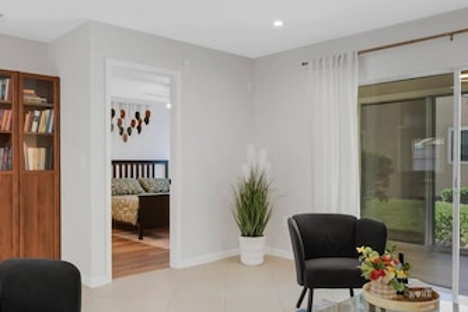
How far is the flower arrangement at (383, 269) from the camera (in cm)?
221.3
